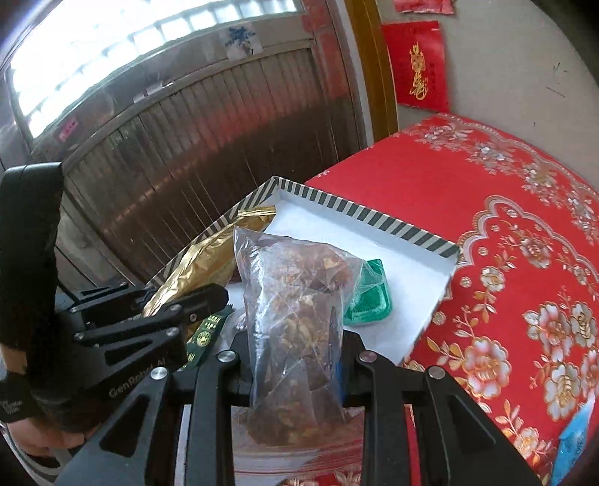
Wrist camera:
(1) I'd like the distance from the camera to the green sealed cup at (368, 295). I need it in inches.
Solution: approximately 6.3in
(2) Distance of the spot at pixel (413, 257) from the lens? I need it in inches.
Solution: approximately 7.1in
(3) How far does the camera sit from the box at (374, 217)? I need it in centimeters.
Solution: approximately 19.0cm
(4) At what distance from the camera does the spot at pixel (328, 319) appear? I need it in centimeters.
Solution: approximately 9.7cm
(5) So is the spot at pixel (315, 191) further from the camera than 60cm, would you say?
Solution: nope
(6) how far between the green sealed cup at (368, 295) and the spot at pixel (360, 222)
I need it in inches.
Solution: approximately 3.0in
